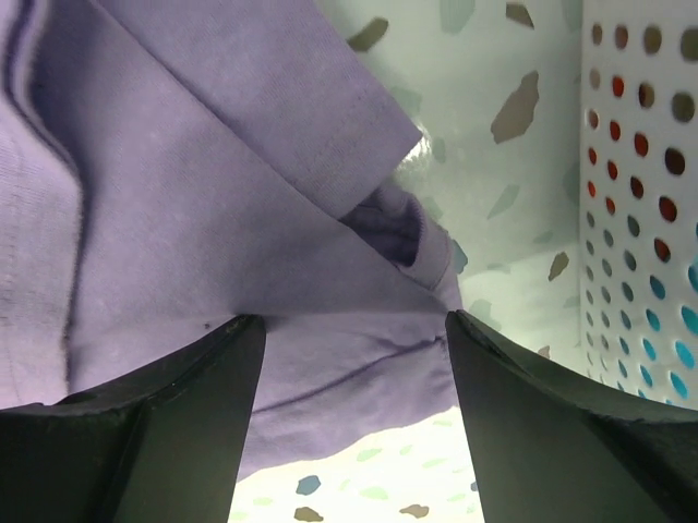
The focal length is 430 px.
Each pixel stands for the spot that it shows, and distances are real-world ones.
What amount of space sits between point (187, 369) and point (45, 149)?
0.068 metres

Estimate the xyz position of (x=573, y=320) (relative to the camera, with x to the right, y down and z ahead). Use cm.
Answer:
(9.5, 2.3, 18.9)

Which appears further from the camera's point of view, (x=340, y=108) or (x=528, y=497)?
(x=340, y=108)

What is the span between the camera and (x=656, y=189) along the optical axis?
98 millimetres

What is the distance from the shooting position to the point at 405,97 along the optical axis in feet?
0.417

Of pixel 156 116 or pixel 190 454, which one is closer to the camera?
pixel 190 454

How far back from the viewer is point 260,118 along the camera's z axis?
11.7cm

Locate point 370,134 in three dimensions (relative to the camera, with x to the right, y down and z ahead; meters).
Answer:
(0.004, -0.039, 0.126)

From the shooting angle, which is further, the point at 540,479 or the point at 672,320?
the point at 672,320

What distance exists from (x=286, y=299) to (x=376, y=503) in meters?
0.152

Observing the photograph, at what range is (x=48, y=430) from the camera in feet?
0.154

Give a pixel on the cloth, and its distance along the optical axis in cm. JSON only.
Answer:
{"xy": [218, 163], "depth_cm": 11.8}

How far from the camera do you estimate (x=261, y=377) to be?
0.160 m

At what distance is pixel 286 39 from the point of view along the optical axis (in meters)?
0.108

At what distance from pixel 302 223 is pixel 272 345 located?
0.159 ft

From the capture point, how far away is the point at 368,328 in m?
0.156

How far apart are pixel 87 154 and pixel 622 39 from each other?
0.448 ft

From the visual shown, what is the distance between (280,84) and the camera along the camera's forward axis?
4.49 inches
